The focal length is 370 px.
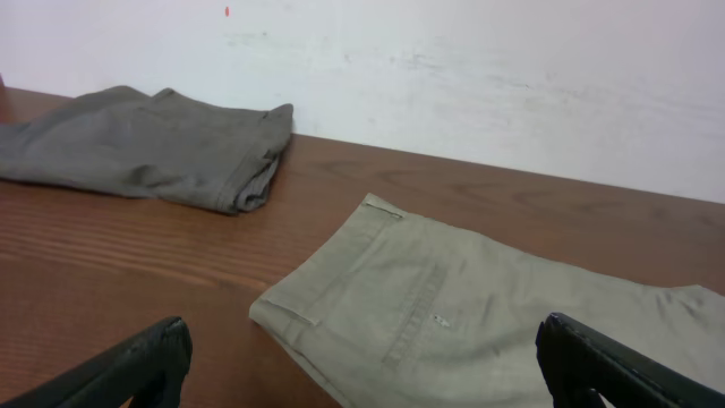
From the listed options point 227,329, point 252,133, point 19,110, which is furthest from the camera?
point 19,110

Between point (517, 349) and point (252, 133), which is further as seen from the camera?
point (252, 133)

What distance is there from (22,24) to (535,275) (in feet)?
2.50

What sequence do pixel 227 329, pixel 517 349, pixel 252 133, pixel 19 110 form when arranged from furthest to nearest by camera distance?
pixel 19 110
pixel 252 133
pixel 517 349
pixel 227 329

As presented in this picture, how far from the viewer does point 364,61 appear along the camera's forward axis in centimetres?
53.7

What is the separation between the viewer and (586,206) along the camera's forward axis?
553 millimetres

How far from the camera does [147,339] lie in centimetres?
7.8

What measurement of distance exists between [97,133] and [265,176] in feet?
0.63

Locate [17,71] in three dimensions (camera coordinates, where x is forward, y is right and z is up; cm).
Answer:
(55.8, -53.0, 20.3)

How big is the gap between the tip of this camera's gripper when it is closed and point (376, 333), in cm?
21.1

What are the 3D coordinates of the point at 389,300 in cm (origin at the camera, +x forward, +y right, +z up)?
(32.8, 2.2, -8.5)

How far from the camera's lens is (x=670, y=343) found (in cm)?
34.3

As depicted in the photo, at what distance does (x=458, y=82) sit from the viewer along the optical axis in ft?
1.80

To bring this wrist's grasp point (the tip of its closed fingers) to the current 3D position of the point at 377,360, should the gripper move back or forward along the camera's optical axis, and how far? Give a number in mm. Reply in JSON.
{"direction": "forward", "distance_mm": 178}

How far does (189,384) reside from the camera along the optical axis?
0.775 feet

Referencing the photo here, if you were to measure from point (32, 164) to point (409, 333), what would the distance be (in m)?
0.40

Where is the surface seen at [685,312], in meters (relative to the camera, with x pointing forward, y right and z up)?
(0.385, 0.340, -0.114)

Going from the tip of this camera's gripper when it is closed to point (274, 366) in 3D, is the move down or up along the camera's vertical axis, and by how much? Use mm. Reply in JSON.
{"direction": "down", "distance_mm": 80}

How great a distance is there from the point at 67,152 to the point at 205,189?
154 mm

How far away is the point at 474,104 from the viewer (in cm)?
56.7

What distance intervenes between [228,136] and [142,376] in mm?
400

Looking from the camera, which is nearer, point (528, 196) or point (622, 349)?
point (622, 349)

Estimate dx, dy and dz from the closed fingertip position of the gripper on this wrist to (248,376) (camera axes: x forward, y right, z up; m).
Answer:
(0.153, -0.078, -0.083)

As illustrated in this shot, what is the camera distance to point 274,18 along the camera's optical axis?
510 mm

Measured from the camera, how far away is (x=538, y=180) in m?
0.60

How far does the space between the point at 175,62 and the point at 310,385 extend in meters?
0.51

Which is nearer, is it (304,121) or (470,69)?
(470,69)
